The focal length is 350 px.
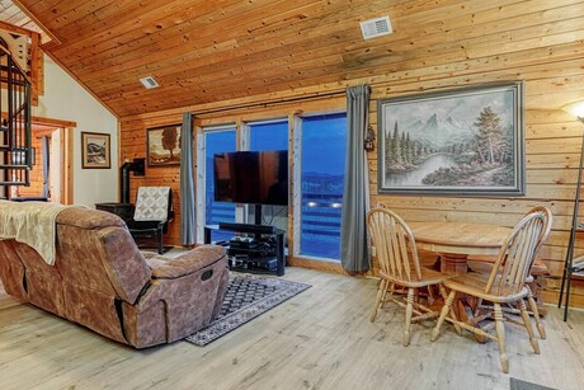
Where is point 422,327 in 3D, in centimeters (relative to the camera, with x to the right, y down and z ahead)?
(101, 103, 276)

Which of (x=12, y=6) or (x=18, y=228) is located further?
(x=12, y=6)

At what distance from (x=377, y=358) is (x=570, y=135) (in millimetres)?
2714

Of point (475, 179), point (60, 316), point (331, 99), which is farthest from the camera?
point (331, 99)

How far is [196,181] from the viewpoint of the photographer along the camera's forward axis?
19.0 feet

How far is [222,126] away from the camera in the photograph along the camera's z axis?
5.60 meters

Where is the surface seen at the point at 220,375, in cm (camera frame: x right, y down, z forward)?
(-42, 104, 202)

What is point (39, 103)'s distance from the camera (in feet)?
18.0

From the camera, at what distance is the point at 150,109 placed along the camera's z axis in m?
6.16

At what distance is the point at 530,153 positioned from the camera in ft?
11.1

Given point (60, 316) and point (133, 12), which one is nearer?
point (60, 316)

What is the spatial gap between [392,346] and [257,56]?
3.51m

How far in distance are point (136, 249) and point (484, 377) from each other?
2171mm

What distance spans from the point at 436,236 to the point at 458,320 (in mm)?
681

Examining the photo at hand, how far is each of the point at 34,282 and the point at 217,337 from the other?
63.7 inches

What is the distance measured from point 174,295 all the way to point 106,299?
44cm

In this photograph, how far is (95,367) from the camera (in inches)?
81.9

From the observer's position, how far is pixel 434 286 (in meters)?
3.34

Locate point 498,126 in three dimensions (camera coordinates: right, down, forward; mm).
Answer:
(2009, -666, 3497)

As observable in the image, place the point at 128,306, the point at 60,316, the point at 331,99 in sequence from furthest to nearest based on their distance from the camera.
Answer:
1. the point at 331,99
2. the point at 60,316
3. the point at 128,306

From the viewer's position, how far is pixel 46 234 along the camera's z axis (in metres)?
2.28

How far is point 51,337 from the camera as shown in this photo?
2.47m

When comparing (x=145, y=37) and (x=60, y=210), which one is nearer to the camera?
(x=60, y=210)
